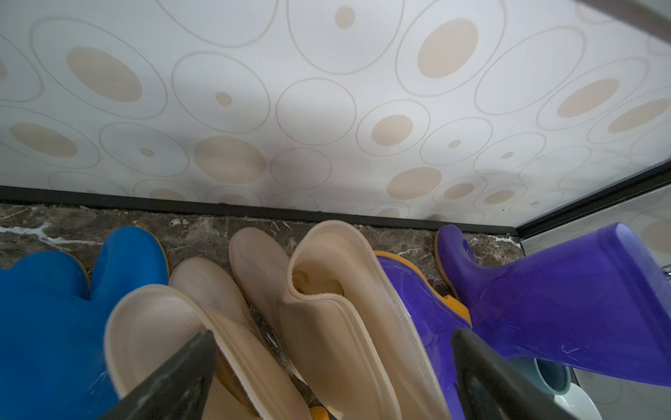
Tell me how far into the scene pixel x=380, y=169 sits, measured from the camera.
Looks like 41.5 cm.
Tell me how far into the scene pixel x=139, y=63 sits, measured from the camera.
Looks like 23.5 cm.
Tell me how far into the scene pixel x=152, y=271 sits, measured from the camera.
Looks like 32.5 cm.
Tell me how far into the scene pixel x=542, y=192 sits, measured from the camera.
Looks like 51.8 cm.
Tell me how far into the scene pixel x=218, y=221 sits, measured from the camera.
Looks like 42.0 cm.
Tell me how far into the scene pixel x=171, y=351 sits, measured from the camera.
Looks like 14.7 cm.
